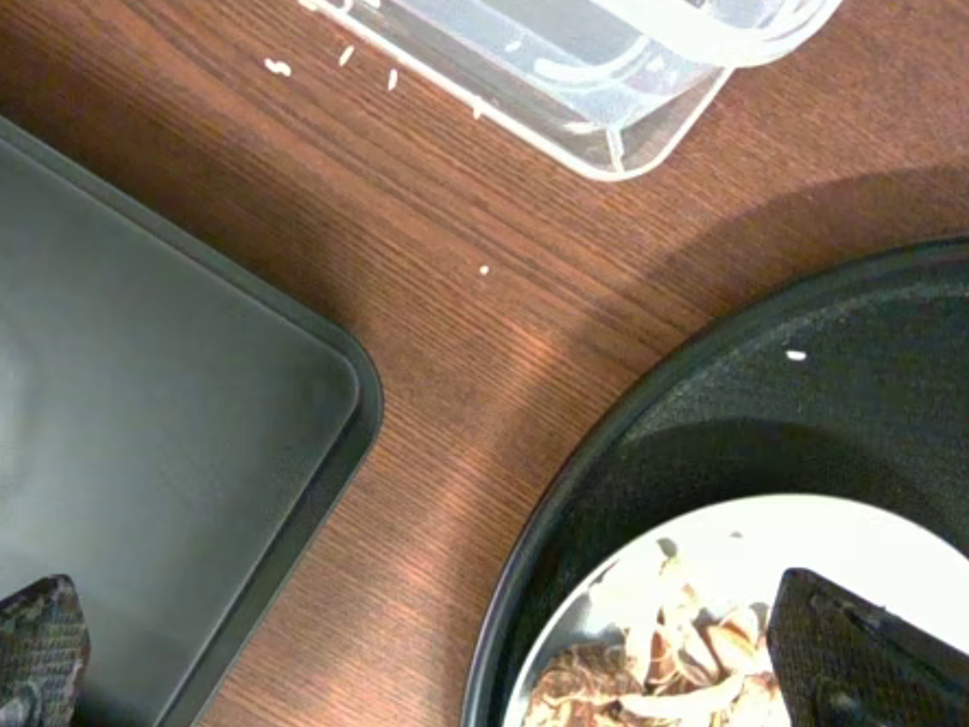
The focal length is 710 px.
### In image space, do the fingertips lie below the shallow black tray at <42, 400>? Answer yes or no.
Yes.

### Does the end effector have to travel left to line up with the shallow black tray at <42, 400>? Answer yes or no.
yes

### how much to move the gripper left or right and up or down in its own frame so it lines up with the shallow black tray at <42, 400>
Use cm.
Move 13.4 centimeters to the left and 4.6 centimeters down.

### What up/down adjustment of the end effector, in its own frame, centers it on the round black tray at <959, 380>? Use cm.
The gripper's vertical error to the round black tray at <959, 380>, expressed in its own frame, is 4.3 centimeters down.

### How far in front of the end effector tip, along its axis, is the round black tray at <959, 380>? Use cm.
15.0 centimeters.

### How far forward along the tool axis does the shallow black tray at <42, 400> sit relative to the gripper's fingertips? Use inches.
5.5 inches or so.

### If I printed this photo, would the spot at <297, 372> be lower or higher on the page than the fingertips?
The spot at <297, 372> is higher in the photo.

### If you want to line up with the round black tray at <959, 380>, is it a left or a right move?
Right, judging by the image.

